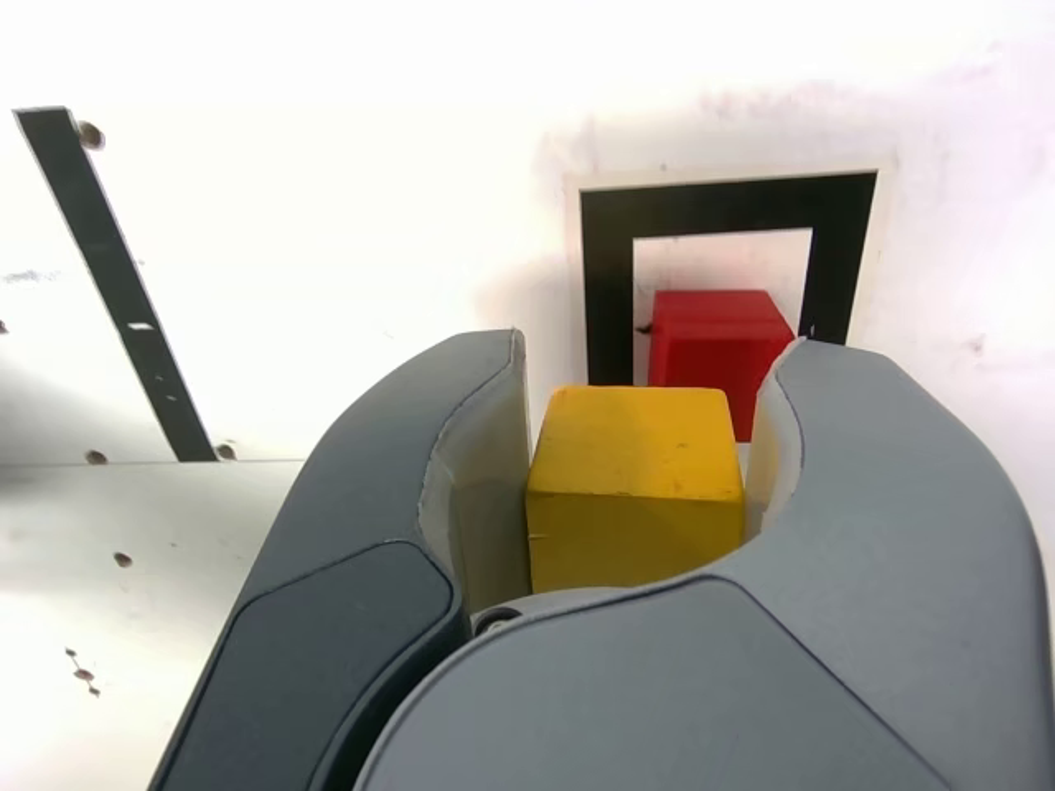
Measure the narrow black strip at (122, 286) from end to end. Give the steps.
Real size ≈ 14.8 cm
Opposite edges: (40, 109), (203, 460)
Size in the image = sqrt((203 - 40)^2 + (460 - 109)^2) = 387 px
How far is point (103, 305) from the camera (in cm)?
25.4
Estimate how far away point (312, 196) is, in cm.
22.6
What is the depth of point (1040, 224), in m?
0.21
